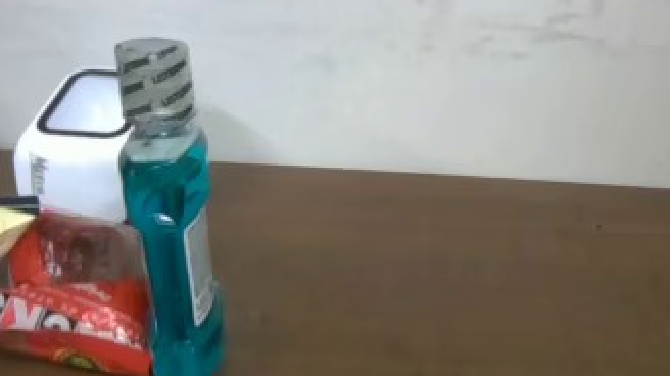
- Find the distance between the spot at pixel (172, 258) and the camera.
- 324 mm
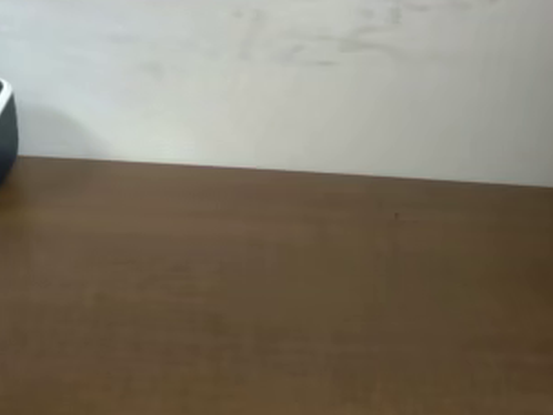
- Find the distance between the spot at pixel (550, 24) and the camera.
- 592 mm
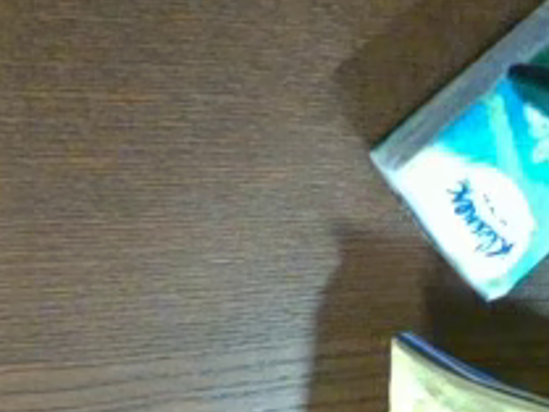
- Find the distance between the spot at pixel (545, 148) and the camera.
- 240 mm
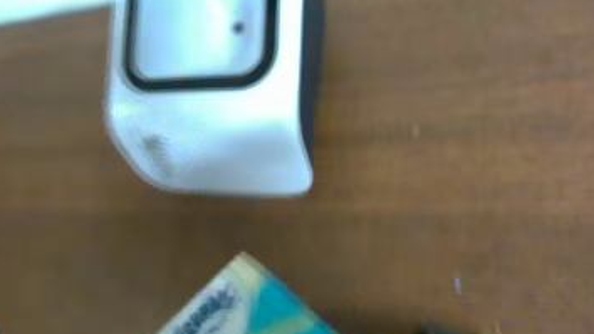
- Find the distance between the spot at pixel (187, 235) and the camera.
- 263 mm
